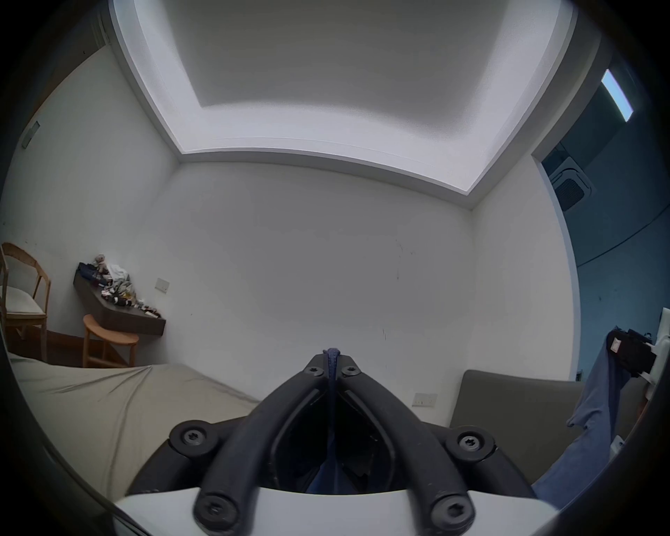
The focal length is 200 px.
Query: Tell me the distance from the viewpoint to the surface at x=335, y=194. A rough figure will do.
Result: 5 feet
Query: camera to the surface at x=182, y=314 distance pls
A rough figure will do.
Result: 4 feet
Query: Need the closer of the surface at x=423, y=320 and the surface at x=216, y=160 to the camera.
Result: the surface at x=423, y=320
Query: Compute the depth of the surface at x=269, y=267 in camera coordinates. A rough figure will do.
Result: 4 feet
